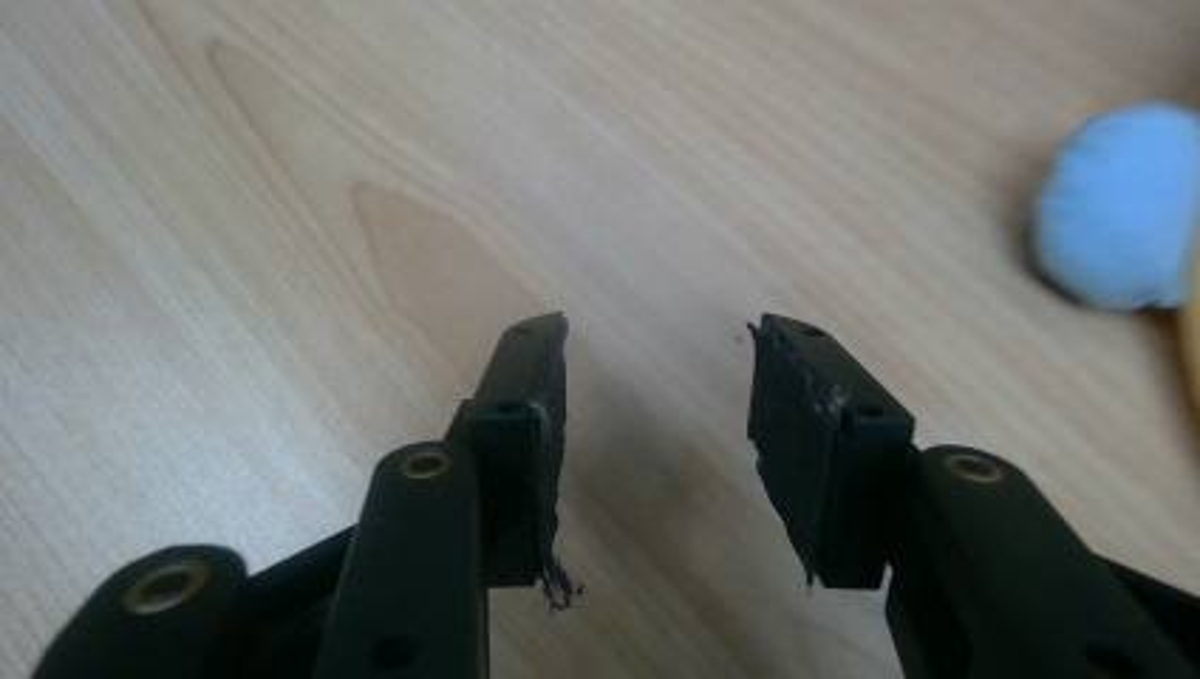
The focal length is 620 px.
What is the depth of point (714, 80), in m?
0.160
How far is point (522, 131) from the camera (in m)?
0.150
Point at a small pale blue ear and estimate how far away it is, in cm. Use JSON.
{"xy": [1119, 202], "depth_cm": 12.4}
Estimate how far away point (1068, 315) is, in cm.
14.0
